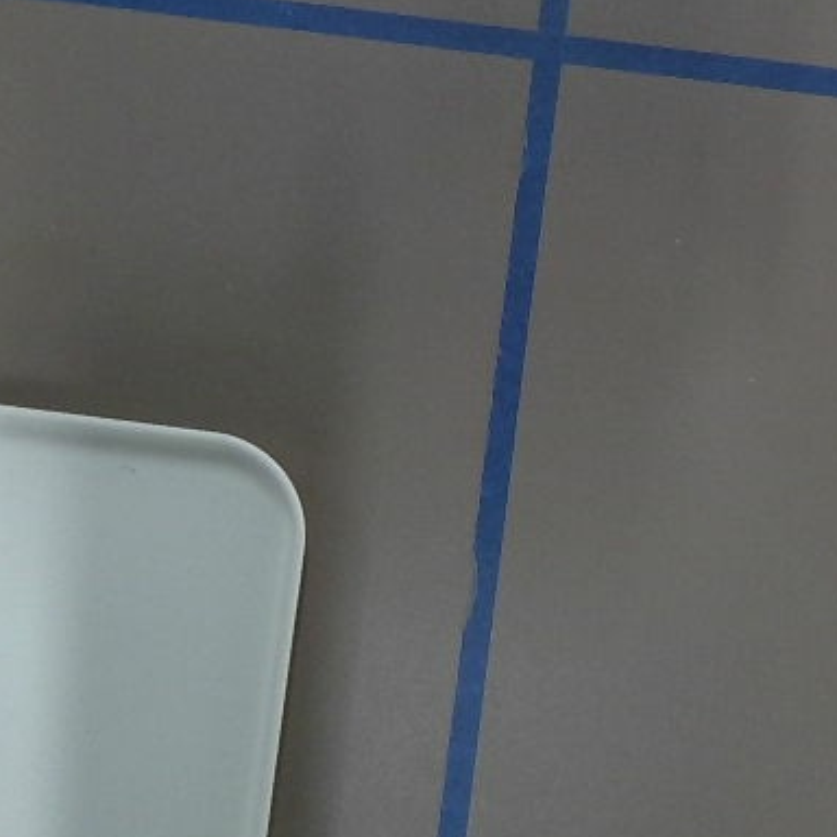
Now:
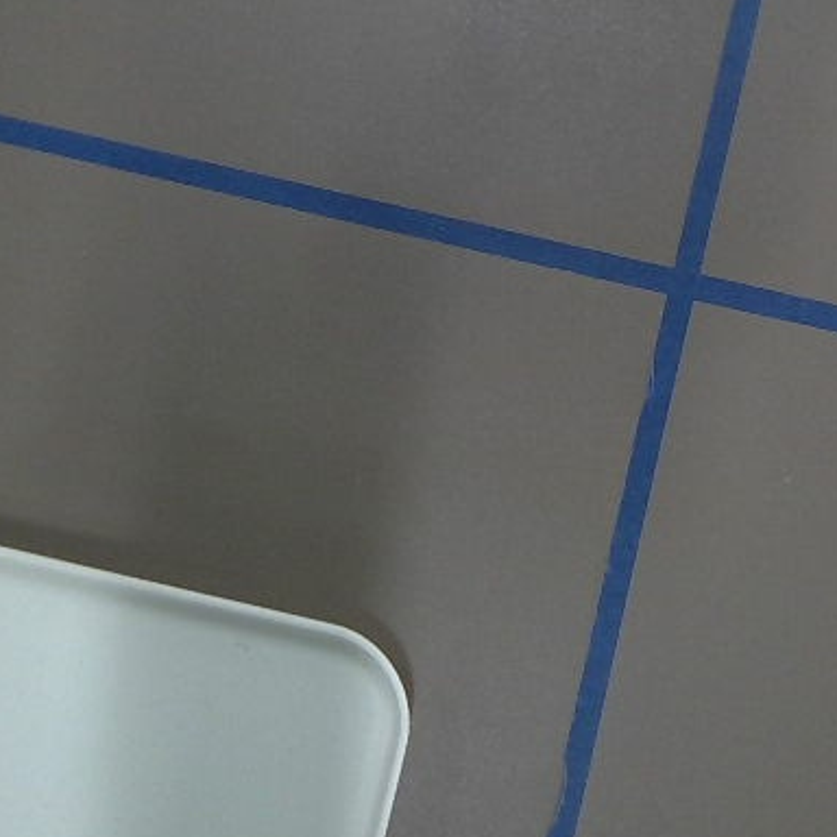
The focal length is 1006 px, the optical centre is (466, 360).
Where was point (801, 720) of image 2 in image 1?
[713, 487]
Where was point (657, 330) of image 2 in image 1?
[526, 99]
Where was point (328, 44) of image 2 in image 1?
out of view
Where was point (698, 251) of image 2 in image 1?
[561, 13]
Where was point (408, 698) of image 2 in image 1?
[304, 505]
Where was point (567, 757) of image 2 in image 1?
[477, 549]
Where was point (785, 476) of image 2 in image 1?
[674, 238]
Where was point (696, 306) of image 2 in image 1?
[564, 69]
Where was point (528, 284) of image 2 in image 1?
[387, 65]
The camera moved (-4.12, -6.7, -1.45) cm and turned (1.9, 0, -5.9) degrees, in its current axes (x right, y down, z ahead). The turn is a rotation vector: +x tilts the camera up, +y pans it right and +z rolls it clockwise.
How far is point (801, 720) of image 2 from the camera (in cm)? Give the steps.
In image 1: (713, 487)
Lens distortion: small
With the camera's turn undone = (713, 487) rotated by (-1.9, 0, 5.9) degrees = (698, 546)
Parallax in y = 546 - 720 = -174 px
Pixels from centre = 546 - 360 = 186 px
Depth = (focal length * move down - pixels from centre * move ahead) / parallax = (1006 * (-6.7) - 186 * (-1.45)) / (-174) = (-6740.2 - (-269.7)) / (-174) = -6470.5 / (-174) = 37.2 cm
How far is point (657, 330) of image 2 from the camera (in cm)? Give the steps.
In image 1: (526, 99)
Lens distortion: small
With the camera's turn undone = (526, 99) rotated by (-1.9, 0, 5.9) degrees = (550, 142)
Parallax in y = 142 - 330 = -188 px
Pixels from centre = 142 - 360 = -218 px
Depth = (focal length * move down - pixels from centre * move ahead) / parallax = (1006 * (-6.7) - (-218) * (-1.45)) / (-188) = (-6740.2 - 316.1) / (-188) = -7056.3 / (-188) = 37.5 cm
